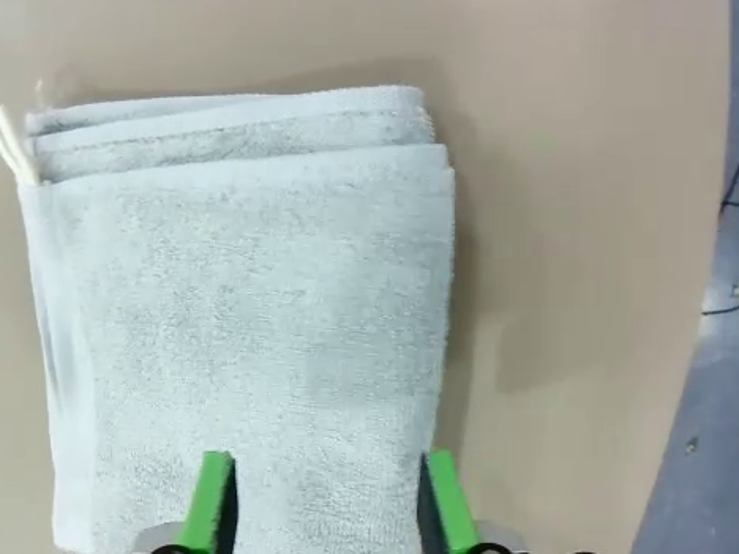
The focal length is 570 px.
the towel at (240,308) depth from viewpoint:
180 mm
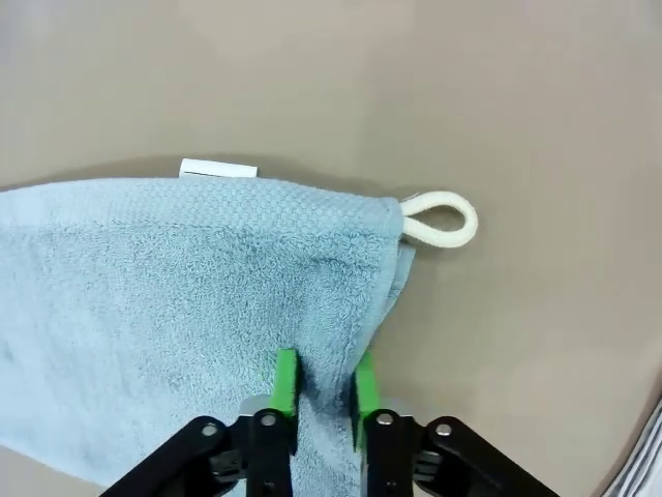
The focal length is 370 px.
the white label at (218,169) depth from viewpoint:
132 mm
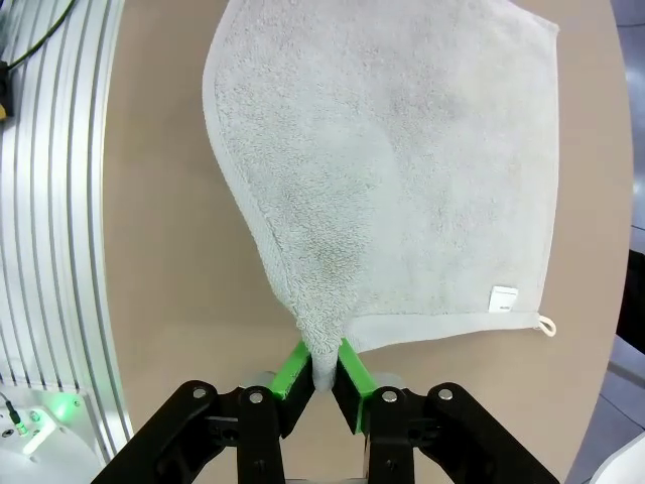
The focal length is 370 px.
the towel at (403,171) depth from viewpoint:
276 mm
